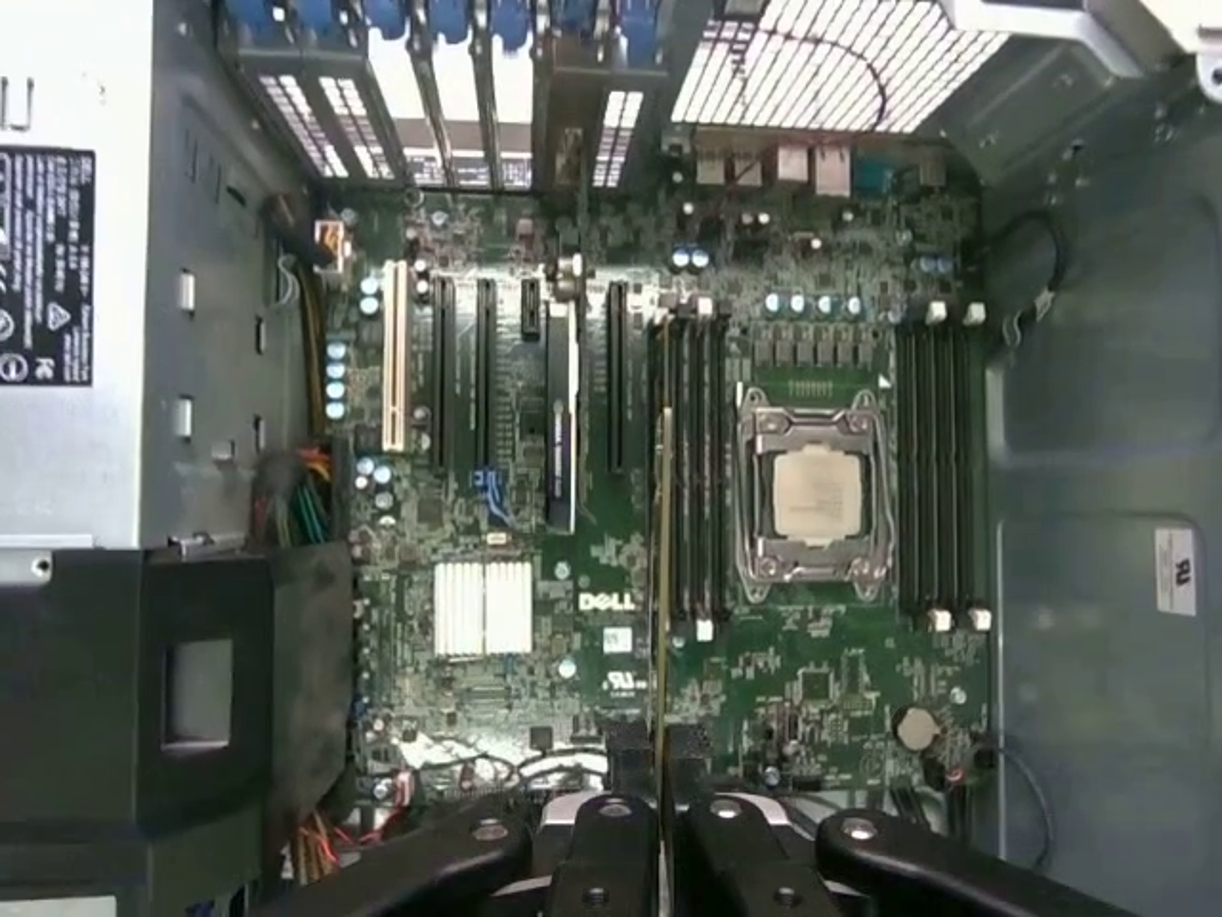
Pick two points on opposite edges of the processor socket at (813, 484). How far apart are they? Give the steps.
Physical span ≈ 8.3 cm
Edges: (812, 410), (815, 582)
Apparent span = √((815 - 812)² + (582 - 410)²) = 172 px
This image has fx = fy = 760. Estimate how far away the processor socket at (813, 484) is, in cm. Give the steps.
Depth = focal length × physical span / apparent span = 760 × 8.3 / 172 = 36.7 cm
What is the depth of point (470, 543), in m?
0.354
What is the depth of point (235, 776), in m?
0.220
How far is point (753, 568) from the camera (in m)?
0.363
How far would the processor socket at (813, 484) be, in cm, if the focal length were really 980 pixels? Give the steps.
Depth = focal length × physical span / apparent span = 980 × 8.3 / 172 = 47.3 cm
